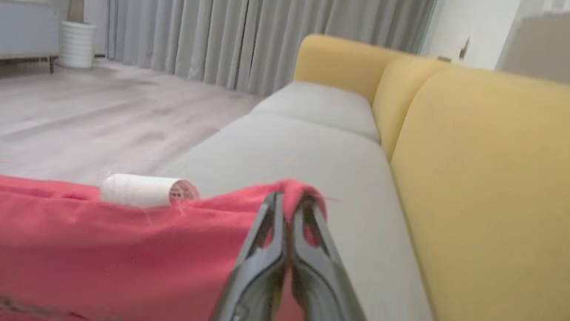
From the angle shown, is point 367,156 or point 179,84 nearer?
point 367,156

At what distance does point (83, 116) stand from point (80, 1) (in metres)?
1.60

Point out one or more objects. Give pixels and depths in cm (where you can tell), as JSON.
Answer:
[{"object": "curled white label", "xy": [143, 191]}, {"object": "potted plant", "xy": [76, 43], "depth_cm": 295.7}, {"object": "garment", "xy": [34, 247]}]

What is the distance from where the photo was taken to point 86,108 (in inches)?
83.30

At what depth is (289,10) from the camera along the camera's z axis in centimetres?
334.6

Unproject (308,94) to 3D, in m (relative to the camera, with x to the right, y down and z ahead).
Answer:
(0.125, -0.344, 1.906)

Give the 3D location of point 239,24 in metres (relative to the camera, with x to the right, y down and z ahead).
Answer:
(-0.425, -1.272, 3.460)

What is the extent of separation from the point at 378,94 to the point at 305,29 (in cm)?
144.2

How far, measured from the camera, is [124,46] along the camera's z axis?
12.139 feet

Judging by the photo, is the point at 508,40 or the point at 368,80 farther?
the point at 368,80

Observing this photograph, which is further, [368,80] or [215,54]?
[215,54]

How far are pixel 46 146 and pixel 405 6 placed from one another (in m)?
2.91

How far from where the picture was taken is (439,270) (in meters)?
0.59

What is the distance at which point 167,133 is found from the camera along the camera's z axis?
6.560 ft

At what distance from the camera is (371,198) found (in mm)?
788

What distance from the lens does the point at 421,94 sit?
1.20 m

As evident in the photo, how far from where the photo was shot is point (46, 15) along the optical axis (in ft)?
8.19

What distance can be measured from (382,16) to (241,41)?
130.2 cm
